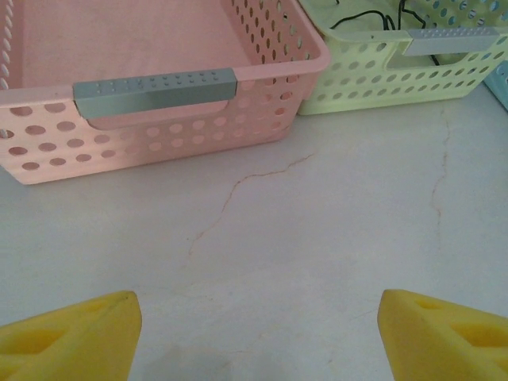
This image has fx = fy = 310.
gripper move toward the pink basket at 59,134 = 10.9 centimetres left, 2.6 centimetres up, 9.5 centimetres forward
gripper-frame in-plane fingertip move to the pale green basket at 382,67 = 9.3 centimetres right, 5.4 centimetres up
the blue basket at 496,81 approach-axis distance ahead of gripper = 27.0 centimetres
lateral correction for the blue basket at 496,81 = right
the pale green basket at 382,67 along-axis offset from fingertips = 18.1 centimetres
